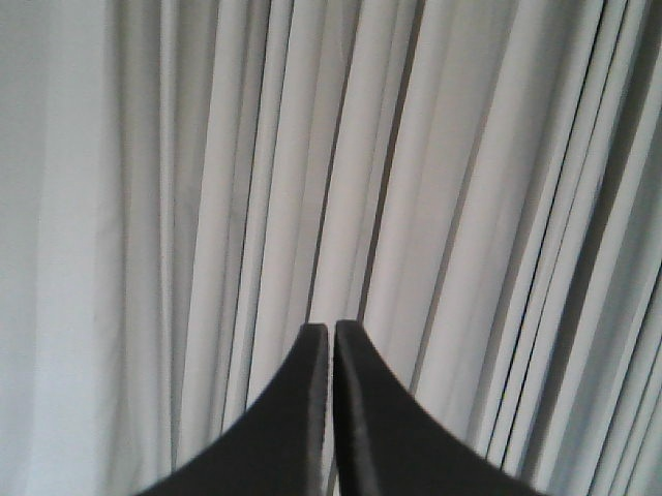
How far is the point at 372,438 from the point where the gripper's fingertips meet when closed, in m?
0.049

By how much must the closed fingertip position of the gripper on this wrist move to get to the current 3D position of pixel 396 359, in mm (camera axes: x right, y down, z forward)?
(133, 237, 949)

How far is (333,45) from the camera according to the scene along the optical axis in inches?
36.14

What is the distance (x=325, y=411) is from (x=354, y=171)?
87.0 cm

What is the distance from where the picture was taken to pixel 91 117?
86.1 cm

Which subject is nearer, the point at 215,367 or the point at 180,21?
the point at 180,21

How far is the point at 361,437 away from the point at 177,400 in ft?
3.663

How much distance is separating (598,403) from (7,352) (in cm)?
112.6

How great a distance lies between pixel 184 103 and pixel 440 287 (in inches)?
23.39

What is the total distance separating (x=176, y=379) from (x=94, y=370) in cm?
18.3

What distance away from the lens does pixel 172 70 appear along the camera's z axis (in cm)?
87.9

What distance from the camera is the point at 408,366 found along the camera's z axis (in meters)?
1.089

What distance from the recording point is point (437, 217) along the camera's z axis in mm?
996

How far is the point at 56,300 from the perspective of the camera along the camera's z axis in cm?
92.3

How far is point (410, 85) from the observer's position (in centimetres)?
89.2

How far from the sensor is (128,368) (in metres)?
1.005

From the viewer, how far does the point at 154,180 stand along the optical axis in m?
0.957

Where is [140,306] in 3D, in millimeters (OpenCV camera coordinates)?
(-372, 145, 996)

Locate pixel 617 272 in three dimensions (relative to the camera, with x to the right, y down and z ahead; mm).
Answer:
(536, 77, 976)

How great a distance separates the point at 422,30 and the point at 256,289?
56.3 centimetres

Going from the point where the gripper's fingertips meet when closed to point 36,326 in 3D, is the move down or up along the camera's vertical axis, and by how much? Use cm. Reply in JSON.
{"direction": "down", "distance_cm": 14.2}

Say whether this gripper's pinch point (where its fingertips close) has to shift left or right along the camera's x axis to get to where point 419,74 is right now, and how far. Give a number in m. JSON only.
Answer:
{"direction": "right", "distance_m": 0.148}

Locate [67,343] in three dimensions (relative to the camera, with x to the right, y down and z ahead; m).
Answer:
(-0.478, 0.203, 0.933)
